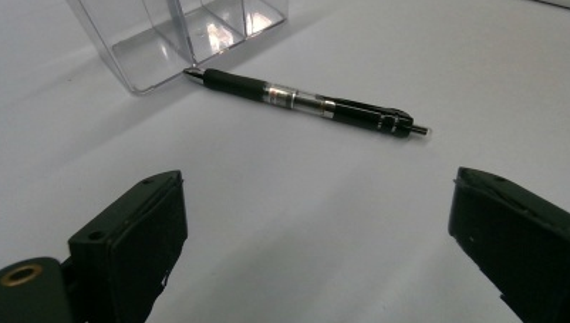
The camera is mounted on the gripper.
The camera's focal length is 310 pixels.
- What is the distance between the point at (404, 88) and the point at (414, 289), measured point to point, in mm?
- 122 millimeters
- How far from the camera would you say the point at (553, 316) is, in mm?
- 61 millimeters
- Depth reading at the point at (124, 312), in mm?
- 63 millimeters
- Which is the more faraway one, the point at (240, 94) or the point at (414, 289)?
- the point at (240, 94)
- What's the range from the camera to the point at (448, 315), in mm?
- 123 millimeters
- How far does the point at (310, 27) lie from the point of view of this shot, in mm?
- 231 millimeters
